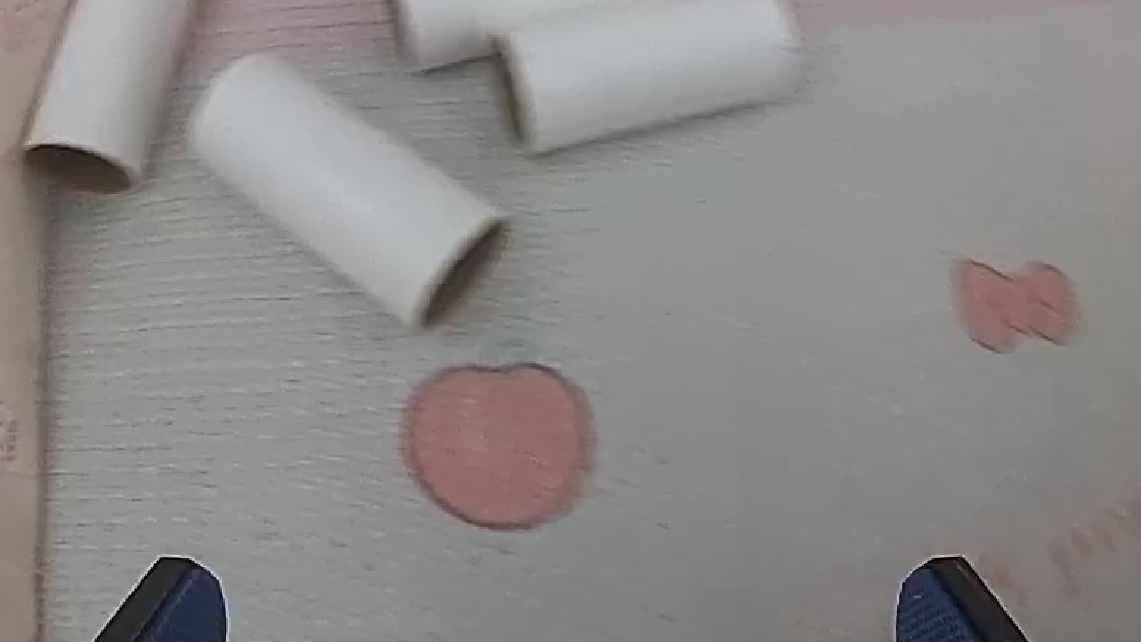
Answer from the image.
Panning which way, right or left, would bring the white roll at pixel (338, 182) through the centre of the view before it exits?
=> left
If the white roll were shoved to the right across the picture, would it head toward the middle or the edge?
=> the middle
